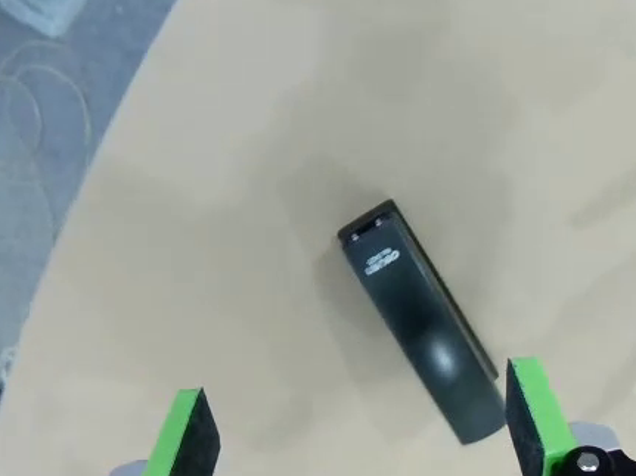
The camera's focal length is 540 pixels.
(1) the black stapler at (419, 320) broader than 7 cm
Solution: No.
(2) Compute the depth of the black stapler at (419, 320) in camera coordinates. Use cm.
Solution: 22.8 cm.
